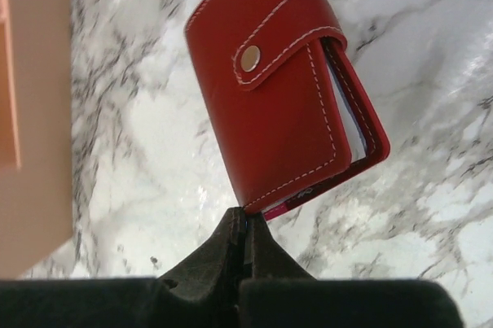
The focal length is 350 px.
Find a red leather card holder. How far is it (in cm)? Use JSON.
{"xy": [279, 97], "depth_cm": 12.8}
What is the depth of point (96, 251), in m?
0.272
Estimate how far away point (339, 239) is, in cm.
21.6
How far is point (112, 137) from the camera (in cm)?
23.0
